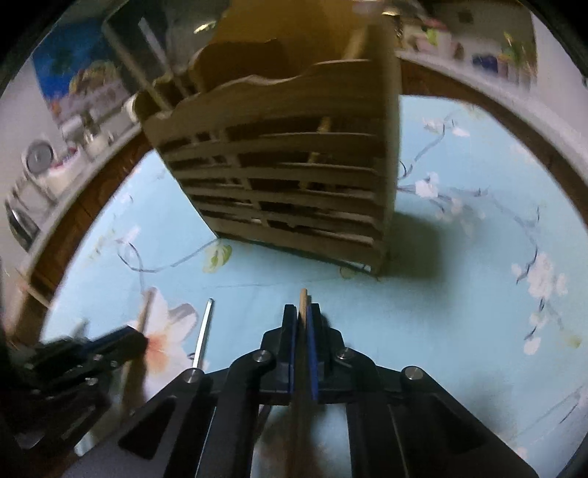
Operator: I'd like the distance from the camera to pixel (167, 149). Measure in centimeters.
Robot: 12.3 cm.
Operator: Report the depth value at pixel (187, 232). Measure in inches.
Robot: 8.3 in.
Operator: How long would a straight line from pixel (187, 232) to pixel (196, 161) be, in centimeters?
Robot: 10.2 cm.
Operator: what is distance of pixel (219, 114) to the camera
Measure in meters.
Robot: 0.087 m.
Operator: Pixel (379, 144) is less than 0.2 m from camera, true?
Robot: Yes.
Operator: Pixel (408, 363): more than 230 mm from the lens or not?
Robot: No.
